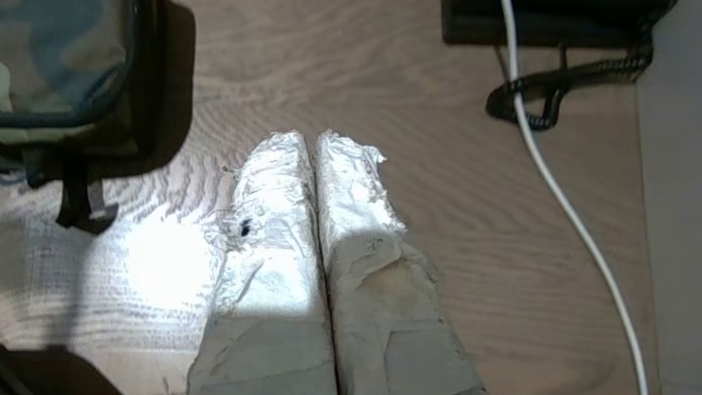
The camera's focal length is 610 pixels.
Depth reading at pixel x=545, y=355?
about 0.682 meters
What's the range from the camera to pixel x=185, y=63?
about 0.679 meters
Any idea how far pixel x=185, y=63 is from pixel x=12, y=298?
about 0.320 meters
